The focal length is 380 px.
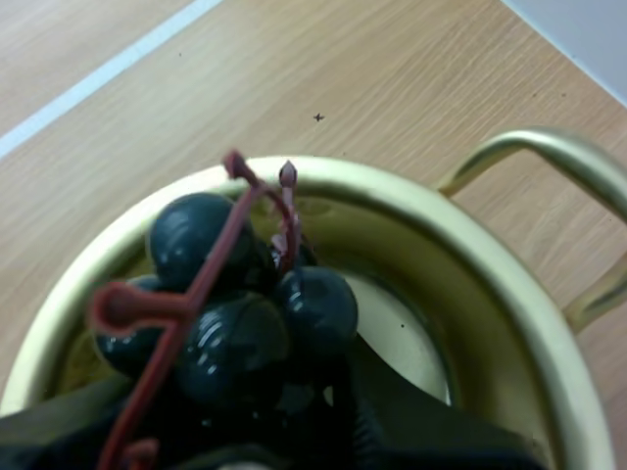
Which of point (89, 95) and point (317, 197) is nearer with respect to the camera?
point (317, 197)

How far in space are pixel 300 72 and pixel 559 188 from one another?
5.64 inches

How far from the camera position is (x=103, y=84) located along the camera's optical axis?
220mm

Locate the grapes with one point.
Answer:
(235, 313)

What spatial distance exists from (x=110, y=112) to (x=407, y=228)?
19.4cm

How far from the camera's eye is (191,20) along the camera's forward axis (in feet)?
0.735

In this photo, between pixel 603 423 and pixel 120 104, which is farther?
pixel 120 104

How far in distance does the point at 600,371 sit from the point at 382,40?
0.190 metres

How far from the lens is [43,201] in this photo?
0.206 m

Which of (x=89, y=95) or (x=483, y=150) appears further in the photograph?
(x=89, y=95)

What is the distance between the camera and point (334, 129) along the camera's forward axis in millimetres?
196

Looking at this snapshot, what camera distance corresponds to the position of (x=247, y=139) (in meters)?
0.201

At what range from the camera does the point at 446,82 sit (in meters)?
0.195

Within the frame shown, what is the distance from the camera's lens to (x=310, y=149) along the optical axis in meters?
0.196

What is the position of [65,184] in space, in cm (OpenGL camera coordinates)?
(-13.8, 3.0, -20.7)

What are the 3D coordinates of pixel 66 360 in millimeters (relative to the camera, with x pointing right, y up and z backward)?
(-74, -36, -112)

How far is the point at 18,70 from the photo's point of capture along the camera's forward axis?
23.0 cm

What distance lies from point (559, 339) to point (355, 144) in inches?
5.19
